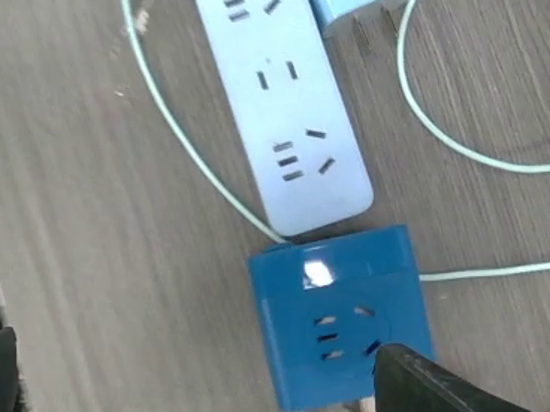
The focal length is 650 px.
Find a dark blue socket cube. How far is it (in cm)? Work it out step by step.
Pixel: (340, 305)
Edges: (263, 334), (423, 301)
Size in pixels = √((423 - 263)² + (334 - 301)²) = 163 px
Real size ≈ 5.8 cm
Distance from the camera = focal length · real size / size in pixels = 650 · 5.8 / 163 = 23.1 cm
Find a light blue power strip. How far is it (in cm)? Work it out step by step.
Pixel: (296, 133)
Edges: (223, 80), (323, 46)
Size in pixels = √((323 - 223)² + (80 - 46)²) = 106 px
Real size ≈ 4.3 cm
Distance from the camera = focal length · real size / size in pixels = 650 · 4.3 / 106 = 26.4 cm
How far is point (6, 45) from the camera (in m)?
0.301
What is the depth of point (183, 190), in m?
0.296
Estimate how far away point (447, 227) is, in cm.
28.9
